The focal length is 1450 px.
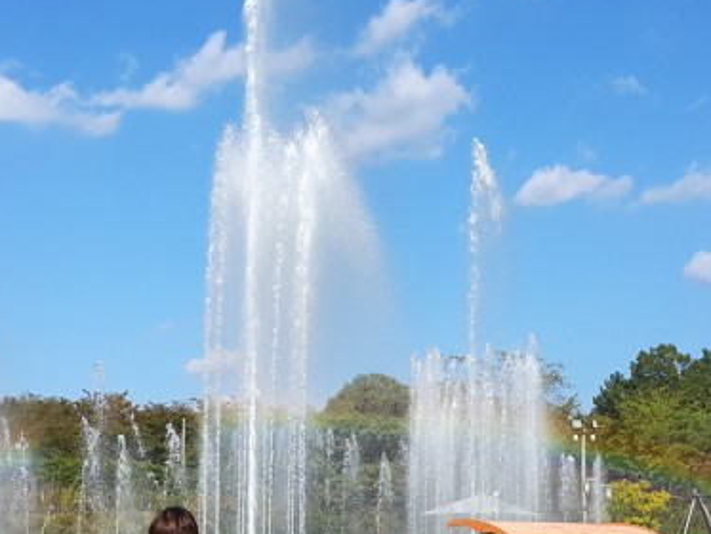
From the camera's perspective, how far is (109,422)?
219 feet

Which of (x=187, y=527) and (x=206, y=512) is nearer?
(x=187, y=527)

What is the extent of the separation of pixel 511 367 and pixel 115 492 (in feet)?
61.3

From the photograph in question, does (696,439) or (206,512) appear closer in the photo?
(206,512)

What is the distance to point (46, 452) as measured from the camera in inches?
2359

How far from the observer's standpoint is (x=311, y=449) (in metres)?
58.4

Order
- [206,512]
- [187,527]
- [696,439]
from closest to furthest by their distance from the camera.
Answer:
[187,527] → [206,512] → [696,439]

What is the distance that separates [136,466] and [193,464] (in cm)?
470

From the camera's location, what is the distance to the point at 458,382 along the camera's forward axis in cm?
3978

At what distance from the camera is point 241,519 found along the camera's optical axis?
1435 inches

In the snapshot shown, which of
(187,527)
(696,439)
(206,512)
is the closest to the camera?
(187,527)

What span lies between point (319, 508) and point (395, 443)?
11974 mm

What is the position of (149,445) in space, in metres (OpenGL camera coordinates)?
(-9.35, -8.10, -65.73)

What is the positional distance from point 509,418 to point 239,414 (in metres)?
11.6

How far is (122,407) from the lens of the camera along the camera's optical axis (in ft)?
226

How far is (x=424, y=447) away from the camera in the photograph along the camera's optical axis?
40.2 m

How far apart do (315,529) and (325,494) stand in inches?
145

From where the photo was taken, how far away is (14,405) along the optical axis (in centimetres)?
6694

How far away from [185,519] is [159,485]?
157 feet

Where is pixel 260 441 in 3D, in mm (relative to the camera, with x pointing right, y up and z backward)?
(-2101, -3849, -31916)

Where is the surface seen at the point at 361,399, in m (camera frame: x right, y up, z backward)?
(0.30, -7.18, -78.44)

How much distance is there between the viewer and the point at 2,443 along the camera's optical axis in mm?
56900
